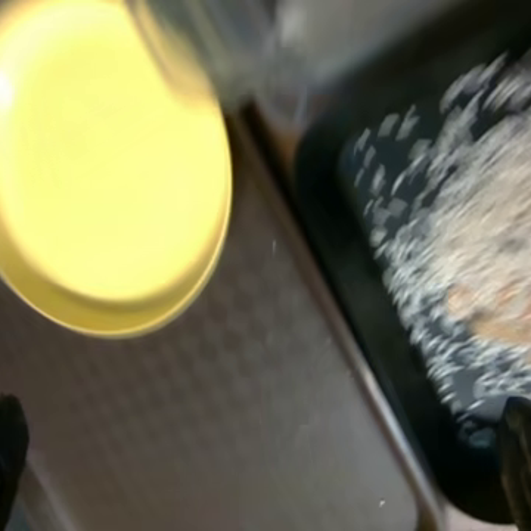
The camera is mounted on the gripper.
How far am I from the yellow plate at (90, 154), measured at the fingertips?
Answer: I estimate 224 millimeters.
